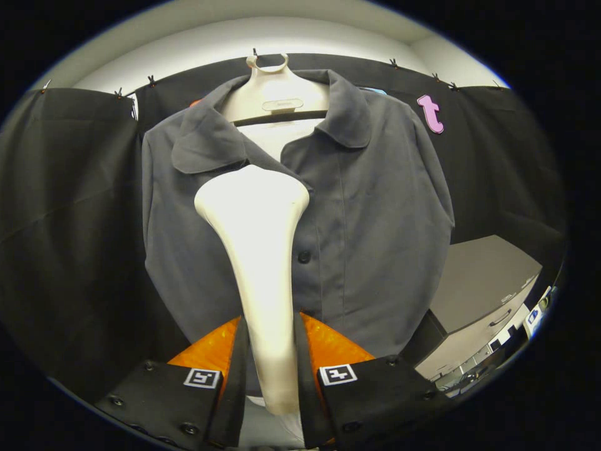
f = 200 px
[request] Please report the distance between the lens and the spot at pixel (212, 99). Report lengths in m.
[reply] 0.20
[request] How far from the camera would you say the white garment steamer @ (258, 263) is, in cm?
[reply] 12
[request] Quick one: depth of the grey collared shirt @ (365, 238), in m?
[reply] 0.26
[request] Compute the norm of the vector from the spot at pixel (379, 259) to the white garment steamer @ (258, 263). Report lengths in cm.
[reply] 20
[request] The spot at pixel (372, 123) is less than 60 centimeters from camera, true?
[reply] yes
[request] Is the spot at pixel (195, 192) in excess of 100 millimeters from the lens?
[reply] yes
